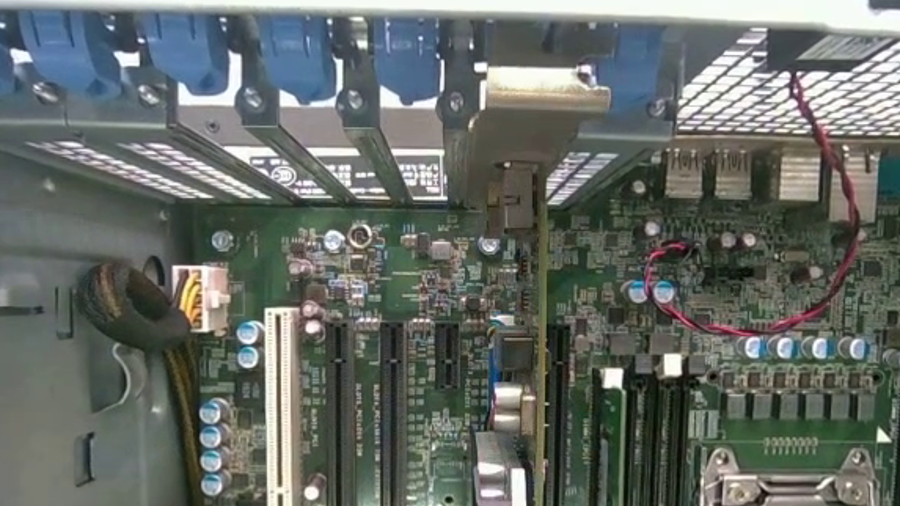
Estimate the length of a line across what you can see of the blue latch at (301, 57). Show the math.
Physical size: about 1.2 cm
Edges: (263, 64), (330, 52)
Size in the image = sqrt((330 - 263)^2 + (64 - 52)^2) = 68 px
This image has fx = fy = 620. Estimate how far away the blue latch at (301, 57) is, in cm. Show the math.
Distance = focal length * physical size / size in the image = 620 * 1.2 / 68 = 10.9 cm
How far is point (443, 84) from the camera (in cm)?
12.1
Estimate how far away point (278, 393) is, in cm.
22.6
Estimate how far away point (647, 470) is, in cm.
24.1
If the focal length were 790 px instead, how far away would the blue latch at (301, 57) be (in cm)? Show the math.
Distance = focal length * physical size / size in the image = 790 * 1.2 / 68 = 13.9 cm
